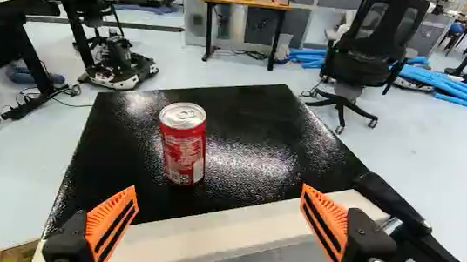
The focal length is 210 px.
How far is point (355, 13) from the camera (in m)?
2.14
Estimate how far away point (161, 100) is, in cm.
46.7
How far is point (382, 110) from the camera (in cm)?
212.6
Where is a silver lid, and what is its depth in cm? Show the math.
Location: (184, 115)
Opposite edges: (159, 116), (205, 116)
Span in pixels = 205 - 159 = 46 px
Actual span ≈ 5.5 cm
Distance = focal length × actual span / span in pixels = 210 × 5.5 / 46 = 25.1 cm
